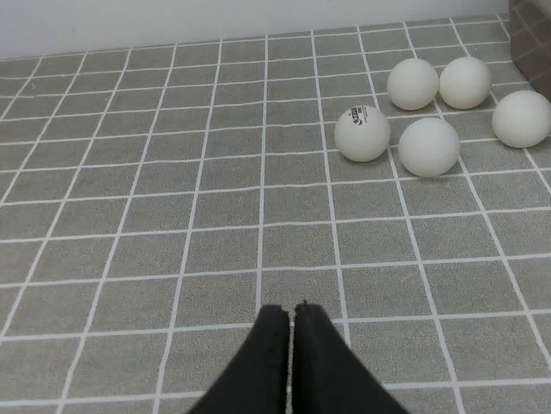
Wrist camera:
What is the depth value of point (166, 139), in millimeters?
413 mm

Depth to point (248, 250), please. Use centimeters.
31.8 cm

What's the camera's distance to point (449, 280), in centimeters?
29.1 cm

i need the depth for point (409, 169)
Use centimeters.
35.6 cm

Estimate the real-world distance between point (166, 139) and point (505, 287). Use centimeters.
26.8 cm

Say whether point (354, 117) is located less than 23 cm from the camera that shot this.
no

